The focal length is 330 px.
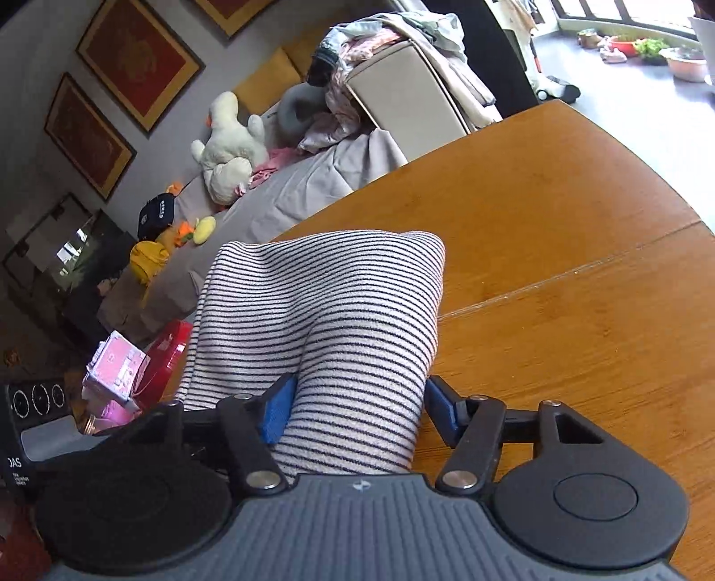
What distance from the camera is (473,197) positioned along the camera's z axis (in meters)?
0.266

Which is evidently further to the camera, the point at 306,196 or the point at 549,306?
the point at 306,196

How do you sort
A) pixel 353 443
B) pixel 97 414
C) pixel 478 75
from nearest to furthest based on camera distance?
pixel 353 443
pixel 97 414
pixel 478 75

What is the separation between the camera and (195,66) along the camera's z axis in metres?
1.432

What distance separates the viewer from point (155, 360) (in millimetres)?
645

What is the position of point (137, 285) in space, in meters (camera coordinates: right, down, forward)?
(-1.556, -0.123, 1.936)

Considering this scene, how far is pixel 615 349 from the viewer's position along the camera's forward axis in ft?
0.398

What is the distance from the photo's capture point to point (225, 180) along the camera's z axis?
1588 mm

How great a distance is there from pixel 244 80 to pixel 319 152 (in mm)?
862

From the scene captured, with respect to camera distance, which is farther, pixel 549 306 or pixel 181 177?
pixel 181 177

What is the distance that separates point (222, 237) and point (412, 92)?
38.96 inches

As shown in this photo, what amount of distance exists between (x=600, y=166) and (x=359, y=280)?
216 mm

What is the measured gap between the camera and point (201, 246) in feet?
4.930

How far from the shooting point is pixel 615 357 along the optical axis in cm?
11.9

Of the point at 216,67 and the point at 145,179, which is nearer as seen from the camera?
the point at 216,67

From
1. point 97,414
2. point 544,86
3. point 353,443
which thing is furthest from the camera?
point 544,86

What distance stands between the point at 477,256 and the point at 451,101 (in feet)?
2.798

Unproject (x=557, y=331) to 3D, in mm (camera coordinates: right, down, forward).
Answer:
(100, 14, 148)

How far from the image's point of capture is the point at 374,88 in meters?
0.821

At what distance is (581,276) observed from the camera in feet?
0.515

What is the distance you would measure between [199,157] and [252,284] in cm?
185.2

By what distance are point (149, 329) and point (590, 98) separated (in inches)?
116.55

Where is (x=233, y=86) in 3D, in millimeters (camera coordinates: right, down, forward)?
(-746, -1269, 1538)
